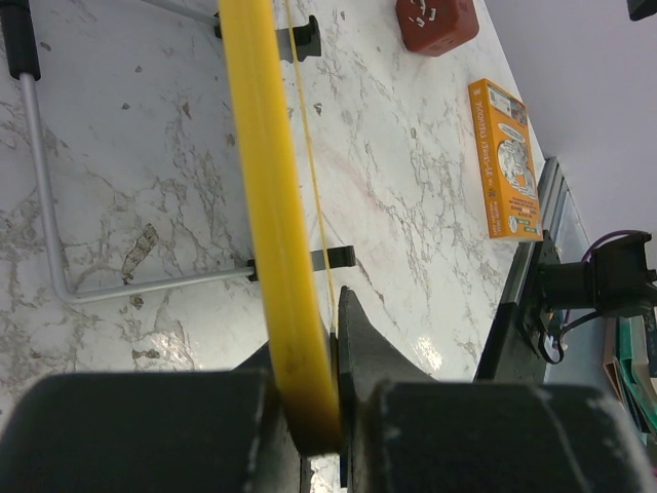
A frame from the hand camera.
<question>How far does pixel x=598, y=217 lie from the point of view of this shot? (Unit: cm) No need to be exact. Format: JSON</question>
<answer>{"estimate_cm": 79}</answer>
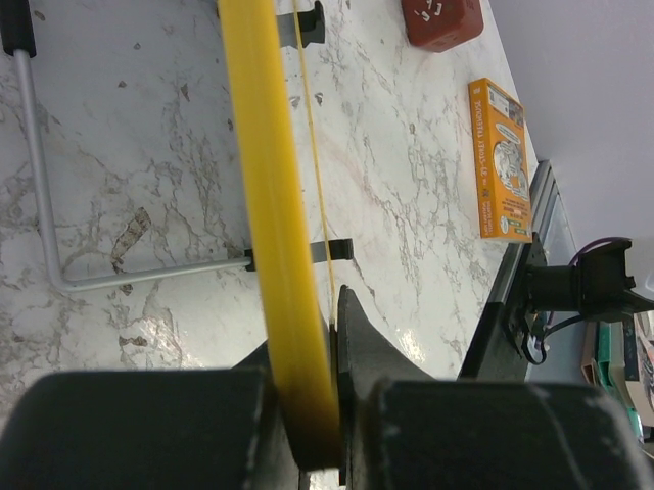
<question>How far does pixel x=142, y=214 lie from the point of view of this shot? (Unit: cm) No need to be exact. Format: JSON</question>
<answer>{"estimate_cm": 19}</answer>
